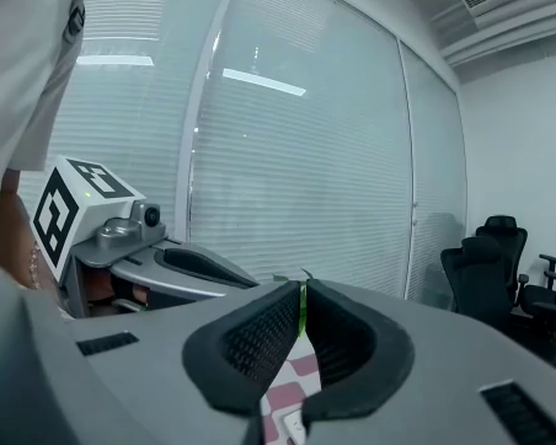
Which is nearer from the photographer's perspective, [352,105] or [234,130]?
[234,130]

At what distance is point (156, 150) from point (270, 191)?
1.204 ft

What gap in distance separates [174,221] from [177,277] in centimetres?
46.0

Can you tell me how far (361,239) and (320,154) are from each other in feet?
1.344

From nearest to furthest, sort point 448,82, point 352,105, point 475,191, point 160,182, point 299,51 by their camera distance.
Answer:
point 160,182 → point 299,51 → point 352,105 → point 448,82 → point 475,191

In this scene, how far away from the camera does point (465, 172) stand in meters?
1.215

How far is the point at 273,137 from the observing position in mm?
584

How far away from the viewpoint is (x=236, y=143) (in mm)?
550

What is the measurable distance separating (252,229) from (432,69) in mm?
1898

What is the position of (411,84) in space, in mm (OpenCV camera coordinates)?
(856, -888, 804)

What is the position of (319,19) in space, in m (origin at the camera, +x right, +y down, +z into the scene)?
(0.157, -0.964, 0.553)

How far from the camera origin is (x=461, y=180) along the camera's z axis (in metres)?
1.174

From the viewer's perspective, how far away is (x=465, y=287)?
77.8cm

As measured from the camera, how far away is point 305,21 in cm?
53.8

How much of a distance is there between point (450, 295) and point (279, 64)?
7.347 feet

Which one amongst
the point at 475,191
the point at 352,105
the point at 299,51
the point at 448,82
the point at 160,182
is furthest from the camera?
the point at 475,191

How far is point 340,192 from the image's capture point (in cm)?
70.0

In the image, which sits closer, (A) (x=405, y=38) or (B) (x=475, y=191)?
(A) (x=405, y=38)

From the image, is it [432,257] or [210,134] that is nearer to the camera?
[210,134]

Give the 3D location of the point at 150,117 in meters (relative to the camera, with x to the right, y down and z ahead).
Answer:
(-0.391, -0.290, 0.454)

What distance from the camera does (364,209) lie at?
755 millimetres

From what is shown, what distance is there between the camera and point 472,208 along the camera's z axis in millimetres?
1250

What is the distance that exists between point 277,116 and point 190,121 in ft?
0.938
